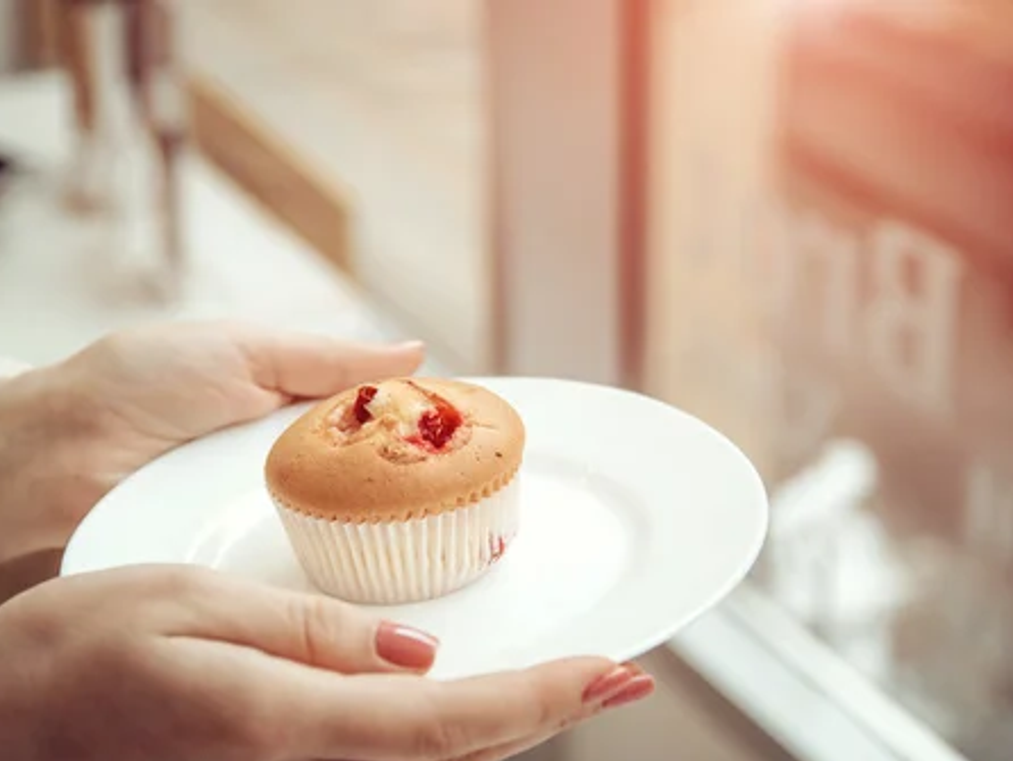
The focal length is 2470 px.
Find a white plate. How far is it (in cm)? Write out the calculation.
Position in the image: (568, 557)
Endpoints: (78, 530), (766, 523)
Span in pixels = √((766 − 78)² + (530 − 523)²) = 688 px
Physical span ≈ 18.2 cm
Depth = focal length × physical span / span in pixels = 2470 × 18.2 / 688 = 65.3 cm
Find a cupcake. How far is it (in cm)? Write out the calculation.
Position in the image: (398, 489)
Endpoints: (282, 521), (521, 453)
Span in pixels = √((521 − 282)² + (521 − 453)²) = 248 px
Physical span ≈ 6.7 cm
Depth = focal length × physical span / span in pixels = 2470 × 6.7 / 248 = 66.7 cm
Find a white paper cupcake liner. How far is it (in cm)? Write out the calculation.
Position in the image: (405, 550)
Endpoints: (300, 564), (516, 534)
Span in pixels = √((516 − 300)² + (564 − 534)²) = 218 px
Physical span ≈ 5.9 cm
Depth = focal length × physical span / span in pixels = 2470 × 5.9 / 218 = 66.8 cm
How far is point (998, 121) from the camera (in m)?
0.889
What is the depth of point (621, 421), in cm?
68.3
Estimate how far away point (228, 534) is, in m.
0.679
